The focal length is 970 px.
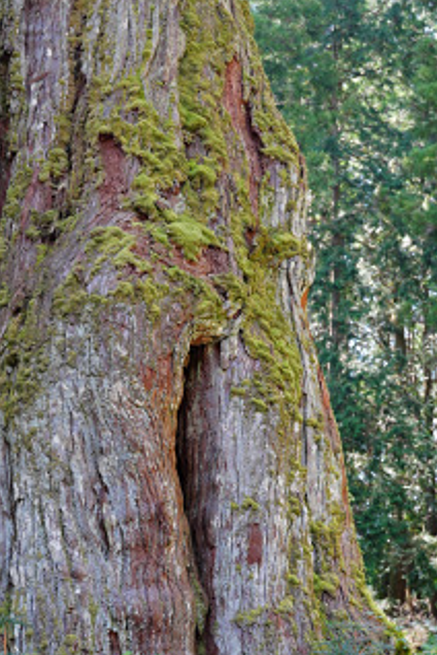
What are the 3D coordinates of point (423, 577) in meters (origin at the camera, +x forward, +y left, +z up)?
(18.64, -3.96, -4.84)

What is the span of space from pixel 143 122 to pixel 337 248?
14824 millimetres

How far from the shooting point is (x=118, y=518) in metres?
4.15

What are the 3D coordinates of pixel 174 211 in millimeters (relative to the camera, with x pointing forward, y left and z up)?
(4979, 229, 570)

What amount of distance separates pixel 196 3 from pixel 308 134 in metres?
15.0

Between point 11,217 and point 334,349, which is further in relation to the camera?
point 334,349

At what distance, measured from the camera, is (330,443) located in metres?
5.18

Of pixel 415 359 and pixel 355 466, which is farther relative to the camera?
pixel 415 359

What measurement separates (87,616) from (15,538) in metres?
0.50

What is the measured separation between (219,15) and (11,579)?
3.53m

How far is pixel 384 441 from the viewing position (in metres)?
18.3

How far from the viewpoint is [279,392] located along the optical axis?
4.92m

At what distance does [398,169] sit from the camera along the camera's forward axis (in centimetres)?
2366

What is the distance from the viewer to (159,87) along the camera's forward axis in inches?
209

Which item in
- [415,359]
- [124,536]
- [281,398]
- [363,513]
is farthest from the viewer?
[415,359]

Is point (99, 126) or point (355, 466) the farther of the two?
point (355, 466)

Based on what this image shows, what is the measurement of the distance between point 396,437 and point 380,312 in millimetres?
3818

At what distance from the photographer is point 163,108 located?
17.3 ft

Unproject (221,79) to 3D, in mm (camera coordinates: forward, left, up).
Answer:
(5682, -2, 1361)

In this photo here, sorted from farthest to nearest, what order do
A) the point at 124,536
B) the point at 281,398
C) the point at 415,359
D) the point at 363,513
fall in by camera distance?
the point at 415,359 → the point at 363,513 → the point at 281,398 → the point at 124,536

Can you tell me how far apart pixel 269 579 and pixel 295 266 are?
1.86 meters

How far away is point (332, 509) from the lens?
193 inches

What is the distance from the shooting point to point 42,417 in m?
4.35
